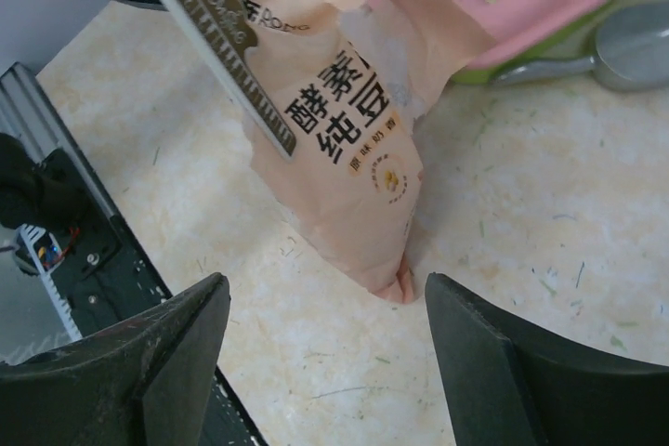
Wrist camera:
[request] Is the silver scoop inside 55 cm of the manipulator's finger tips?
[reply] Yes
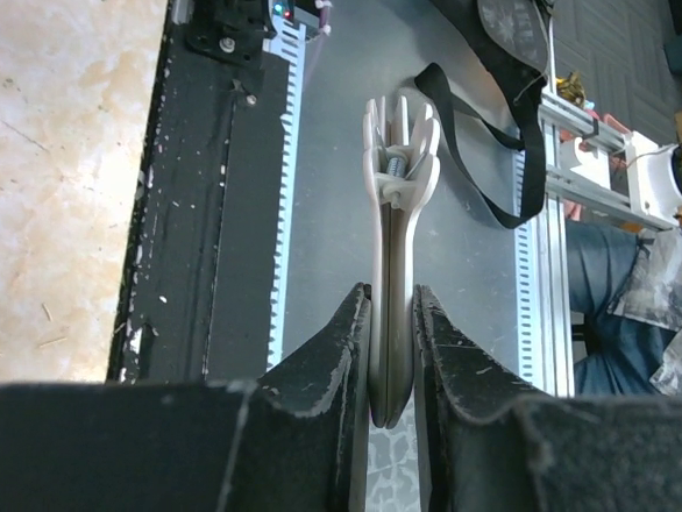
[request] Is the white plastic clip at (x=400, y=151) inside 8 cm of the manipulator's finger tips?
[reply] Yes
